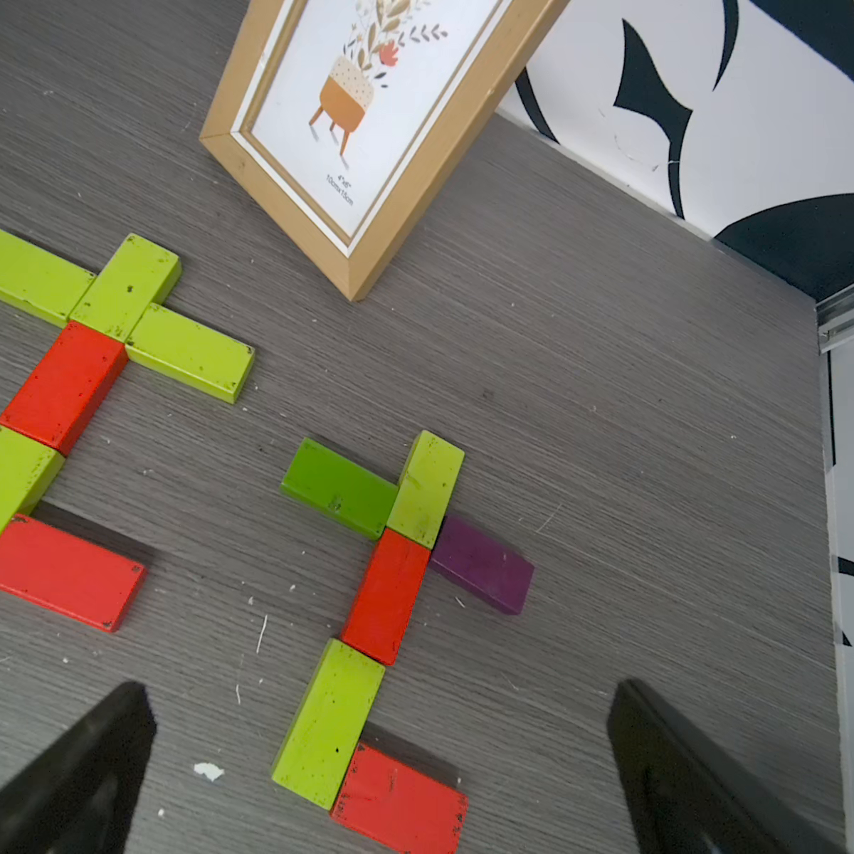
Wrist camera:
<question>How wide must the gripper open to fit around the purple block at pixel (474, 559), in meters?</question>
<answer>~0.031 m</answer>
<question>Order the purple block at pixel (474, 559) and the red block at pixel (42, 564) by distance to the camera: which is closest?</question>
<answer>The red block</answer>
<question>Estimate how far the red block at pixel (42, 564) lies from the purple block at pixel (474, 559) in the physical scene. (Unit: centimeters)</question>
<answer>~20.8 cm</answer>
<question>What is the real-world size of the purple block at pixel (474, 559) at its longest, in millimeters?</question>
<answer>~59 mm</answer>
